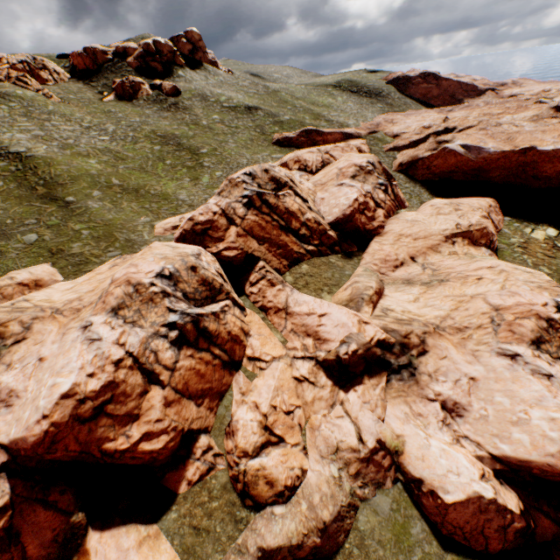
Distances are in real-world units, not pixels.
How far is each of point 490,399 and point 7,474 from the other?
1060 inches

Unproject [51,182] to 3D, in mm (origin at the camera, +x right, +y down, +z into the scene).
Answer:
(-26354, -11237, 32250)

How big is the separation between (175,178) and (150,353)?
97.5 ft

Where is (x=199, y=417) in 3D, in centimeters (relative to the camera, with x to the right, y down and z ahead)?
(-498, 857, 1742)

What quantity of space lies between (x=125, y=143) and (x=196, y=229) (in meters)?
28.5

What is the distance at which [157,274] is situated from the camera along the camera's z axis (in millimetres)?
19156

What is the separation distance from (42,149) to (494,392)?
53.2 metres

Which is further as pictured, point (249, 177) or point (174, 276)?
point (249, 177)

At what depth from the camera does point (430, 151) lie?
147 ft

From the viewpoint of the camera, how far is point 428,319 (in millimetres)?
22734

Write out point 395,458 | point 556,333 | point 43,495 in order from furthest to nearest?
point 556,333 → point 395,458 → point 43,495

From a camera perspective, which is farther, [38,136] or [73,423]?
[38,136]

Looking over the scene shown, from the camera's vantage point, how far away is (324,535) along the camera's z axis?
1437cm

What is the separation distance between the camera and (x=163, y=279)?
19.0 metres

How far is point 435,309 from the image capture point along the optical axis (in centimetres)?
2348

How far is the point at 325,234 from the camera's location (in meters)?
31.3

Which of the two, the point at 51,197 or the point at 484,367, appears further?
the point at 51,197

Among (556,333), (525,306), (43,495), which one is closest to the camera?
(43,495)

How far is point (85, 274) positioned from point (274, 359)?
18946 millimetres

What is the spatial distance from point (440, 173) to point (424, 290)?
95.0 feet

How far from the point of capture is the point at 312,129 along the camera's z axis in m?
50.8

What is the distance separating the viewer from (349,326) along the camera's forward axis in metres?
22.2

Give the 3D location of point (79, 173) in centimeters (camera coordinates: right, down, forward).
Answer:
(-2434, -1289, 3394)
